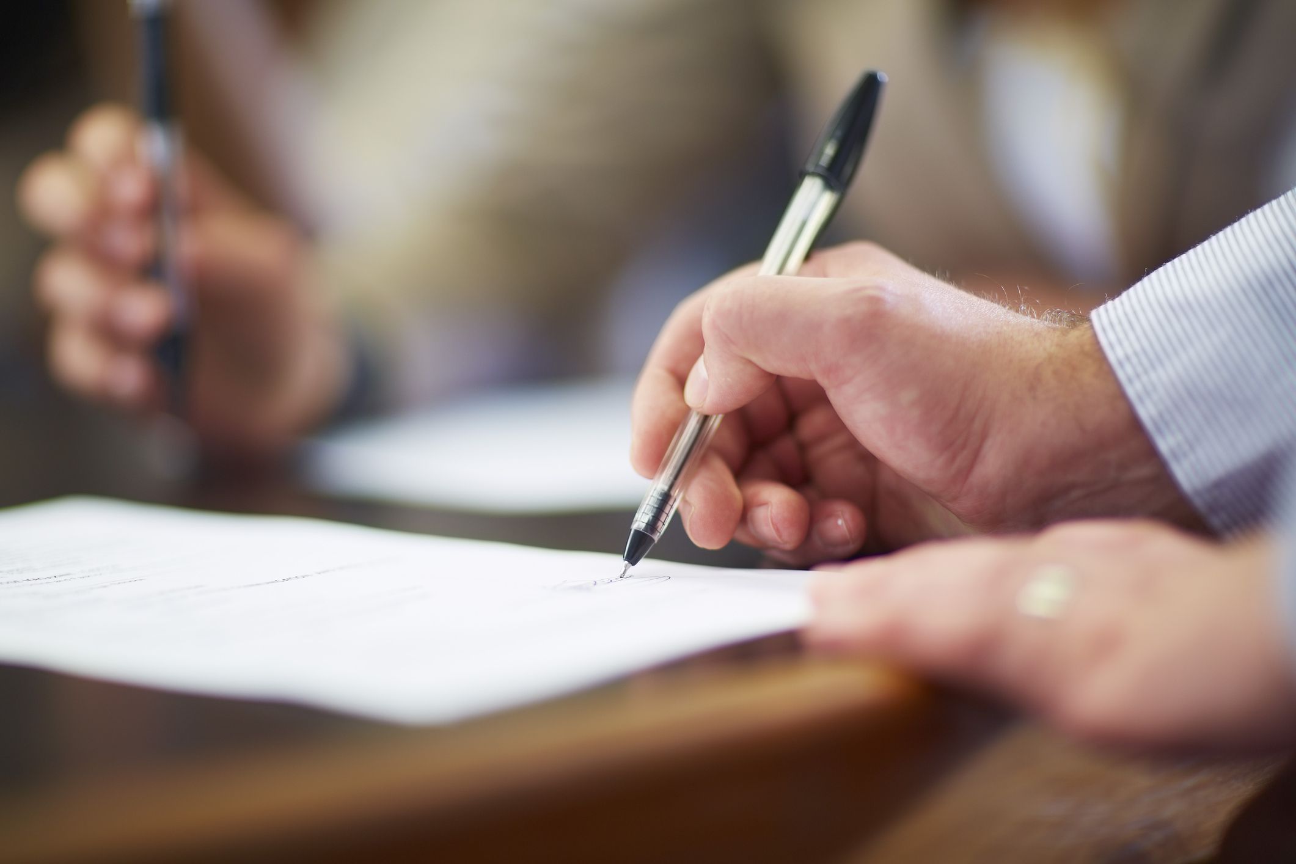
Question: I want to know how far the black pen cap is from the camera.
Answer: From the viewpoint of this photo, the black pen cap is 31.8 centimetres away.

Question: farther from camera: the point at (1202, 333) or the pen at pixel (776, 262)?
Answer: Out of the point at (1202, 333) and the pen at pixel (776, 262), the one further from the camera is the pen at pixel (776, 262).

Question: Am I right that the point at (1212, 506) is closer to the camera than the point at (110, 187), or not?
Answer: yes

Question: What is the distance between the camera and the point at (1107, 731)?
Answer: The camera sees the point at (1107, 731) at a depth of 18.5 centimetres.

